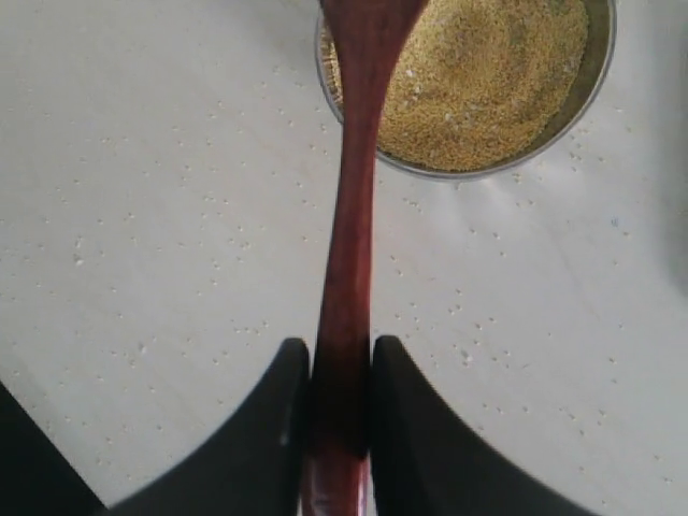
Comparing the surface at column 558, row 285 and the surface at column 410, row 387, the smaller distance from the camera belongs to the surface at column 410, row 387.
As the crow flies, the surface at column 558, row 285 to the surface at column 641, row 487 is 4.6 inches.
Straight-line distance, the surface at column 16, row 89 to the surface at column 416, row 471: 15.9 inches.
